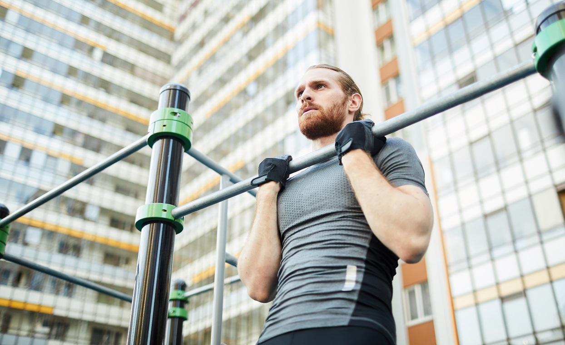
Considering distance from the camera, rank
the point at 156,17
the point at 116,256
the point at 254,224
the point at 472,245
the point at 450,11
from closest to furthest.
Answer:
1. the point at 254,224
2. the point at 472,245
3. the point at 450,11
4. the point at 116,256
5. the point at 156,17

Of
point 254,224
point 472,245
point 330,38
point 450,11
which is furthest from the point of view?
point 330,38

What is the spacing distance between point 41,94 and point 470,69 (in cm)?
2258

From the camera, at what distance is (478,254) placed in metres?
18.2

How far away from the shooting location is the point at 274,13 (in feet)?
103

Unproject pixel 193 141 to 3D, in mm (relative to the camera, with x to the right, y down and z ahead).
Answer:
(-5408, -1895, 35000)

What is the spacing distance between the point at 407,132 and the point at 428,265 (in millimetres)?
5465

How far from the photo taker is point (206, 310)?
1178 inches

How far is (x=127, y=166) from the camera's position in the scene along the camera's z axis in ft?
114

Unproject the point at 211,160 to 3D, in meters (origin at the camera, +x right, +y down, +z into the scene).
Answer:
(-0.36, -0.06, 2.87)

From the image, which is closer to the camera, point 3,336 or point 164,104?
point 164,104

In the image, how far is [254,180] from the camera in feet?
7.04

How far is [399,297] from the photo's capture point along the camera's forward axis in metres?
20.1

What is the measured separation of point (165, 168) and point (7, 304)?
28.0m

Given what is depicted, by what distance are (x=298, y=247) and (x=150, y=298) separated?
2.28 feet

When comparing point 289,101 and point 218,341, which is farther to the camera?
point 289,101

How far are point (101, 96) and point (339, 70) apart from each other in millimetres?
34754

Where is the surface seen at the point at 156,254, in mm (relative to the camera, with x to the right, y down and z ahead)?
(-497, 325, 2268)

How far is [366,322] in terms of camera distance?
153 centimetres

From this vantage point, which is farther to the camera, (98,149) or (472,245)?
(98,149)

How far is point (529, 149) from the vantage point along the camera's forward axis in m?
17.9

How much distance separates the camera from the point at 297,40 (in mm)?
28453

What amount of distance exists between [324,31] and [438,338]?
15.2m
